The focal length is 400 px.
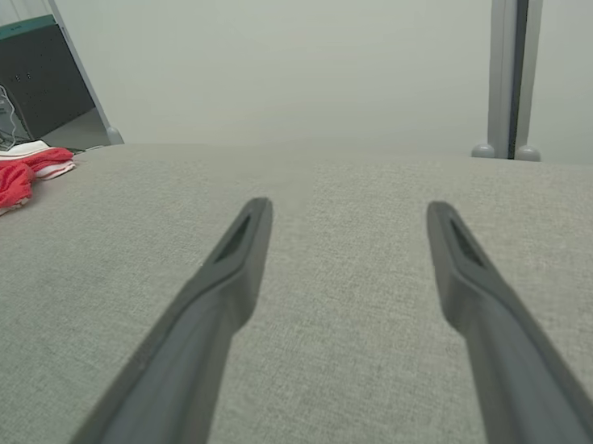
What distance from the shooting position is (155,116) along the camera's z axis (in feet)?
3.31

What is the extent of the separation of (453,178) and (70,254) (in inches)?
13.28

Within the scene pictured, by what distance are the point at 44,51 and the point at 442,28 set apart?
2.01 meters

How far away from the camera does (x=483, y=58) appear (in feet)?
1.79

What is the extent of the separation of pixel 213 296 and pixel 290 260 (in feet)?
0.68

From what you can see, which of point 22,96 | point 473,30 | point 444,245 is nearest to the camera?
point 444,245

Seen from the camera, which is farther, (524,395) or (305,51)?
(305,51)

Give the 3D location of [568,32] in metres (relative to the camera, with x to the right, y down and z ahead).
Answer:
(0.371, -0.260, 0.469)

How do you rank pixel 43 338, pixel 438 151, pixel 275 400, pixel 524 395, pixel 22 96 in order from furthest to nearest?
1. pixel 22 96
2. pixel 438 151
3. pixel 43 338
4. pixel 275 400
5. pixel 524 395

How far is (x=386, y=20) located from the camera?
587mm

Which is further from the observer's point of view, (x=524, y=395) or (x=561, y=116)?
(x=561, y=116)

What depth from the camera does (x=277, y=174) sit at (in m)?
0.41

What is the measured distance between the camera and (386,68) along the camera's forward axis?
0.63 m

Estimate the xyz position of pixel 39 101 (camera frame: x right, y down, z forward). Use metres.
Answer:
(-1.173, -0.561, 1.926)

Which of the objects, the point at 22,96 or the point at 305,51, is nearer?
the point at 305,51

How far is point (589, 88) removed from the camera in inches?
19.42

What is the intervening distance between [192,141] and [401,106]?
548 mm

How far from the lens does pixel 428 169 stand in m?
0.36

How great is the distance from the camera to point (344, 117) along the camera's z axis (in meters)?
0.73

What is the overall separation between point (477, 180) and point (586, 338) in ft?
0.58

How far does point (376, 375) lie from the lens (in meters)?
0.20

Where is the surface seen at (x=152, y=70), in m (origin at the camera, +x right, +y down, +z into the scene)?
(-0.324, -0.346, 0.918)

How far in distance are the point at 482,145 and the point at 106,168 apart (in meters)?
0.56
